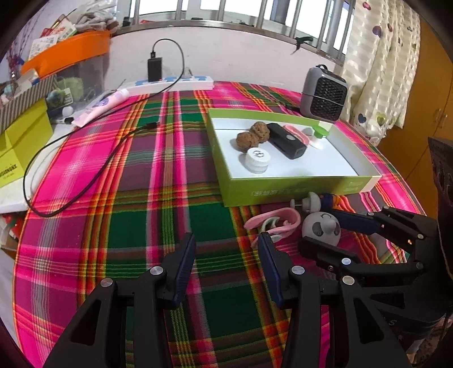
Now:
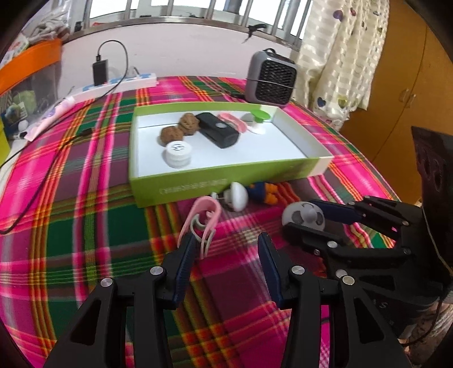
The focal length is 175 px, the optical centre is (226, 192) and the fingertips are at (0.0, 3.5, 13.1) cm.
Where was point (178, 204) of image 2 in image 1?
[261, 207]
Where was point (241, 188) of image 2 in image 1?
[317, 198]
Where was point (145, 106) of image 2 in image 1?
[212, 109]
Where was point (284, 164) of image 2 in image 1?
[348, 180]
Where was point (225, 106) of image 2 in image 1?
[289, 118]
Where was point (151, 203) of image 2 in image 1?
[239, 203]
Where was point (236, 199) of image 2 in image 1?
[313, 207]
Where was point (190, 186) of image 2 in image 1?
[277, 191]
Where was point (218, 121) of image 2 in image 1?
[287, 132]
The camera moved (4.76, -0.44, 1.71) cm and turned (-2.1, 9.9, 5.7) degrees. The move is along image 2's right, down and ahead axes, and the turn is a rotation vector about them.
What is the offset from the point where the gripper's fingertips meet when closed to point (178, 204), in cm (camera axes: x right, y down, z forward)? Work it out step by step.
In image 1: (261, 207)
Lens distortion: small
Corrected for the turn = (261, 207) rotated by (2.1, -9.9, -5.7) degrees = (231, 198)
Shift in x = 231 − 178 = 53 px
Pixels from centre = 231 − 226 = 5 px
Depth = (focal length × move right − pixels from centre × move ahead) / shift = (175 × 4.76 − 5 × 1.71) / 53 = (833 − 8.55) / 53 = 824.45 / 53 = 15.6 cm
Right of the camera ≈ -4.4 cm
Down from the camera ≈ 1.1 cm
From the fingertips = (right, down, depth) − fingertips = (-4.4, 1.1, 15.6) − (0.0, 3.5, 13.1) = (-4.4, -2.4, 2.5) cm
Would closing now pinch that exact spot? no
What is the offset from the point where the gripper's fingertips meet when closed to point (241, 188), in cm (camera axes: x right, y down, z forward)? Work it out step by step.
In image 1: (317, 198)
Lens distortion: too large to triangulate
Estimated depth ≈ 14.8 cm
Right of the camera = (x − centre x) × depth / focal length = (241 − 226) × 14.8 / 175 = 1.3 cm
Down from the camera = (y − centre y) × depth / focal length = (188 − 192) × 14.8 / 175 = -0.3 cm
From the fingertips = (right, down, depth) − fingertips = (1.3, -0.3, 14.8) − (0.0, 3.5, 13.1) = (1.3, -3.8, 1.7) cm
Would closing now pinch that exact spot? no
